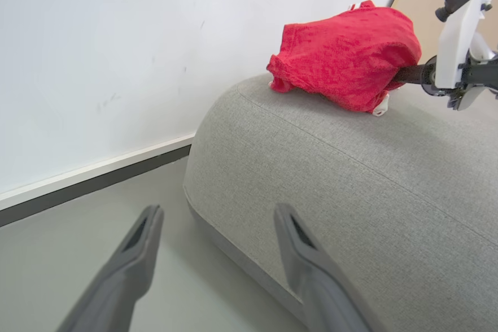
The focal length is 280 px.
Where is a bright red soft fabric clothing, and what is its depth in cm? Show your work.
Pixel: (344, 60)
Edges: (282, 35), (419, 70)
Apparent size = √((419 − 282)² + (70 − 35)²) = 141 px
Actual size ≈ 17.5 cm
Depth = focal length × actual size ÷ apparent size = 280 × 17.5 ÷ 141 = 34.8 cm
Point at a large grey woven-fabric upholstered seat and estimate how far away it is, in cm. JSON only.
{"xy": [387, 200], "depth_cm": 30.4}
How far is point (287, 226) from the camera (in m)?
0.092
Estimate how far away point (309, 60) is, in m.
0.348
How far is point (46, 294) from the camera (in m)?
0.442
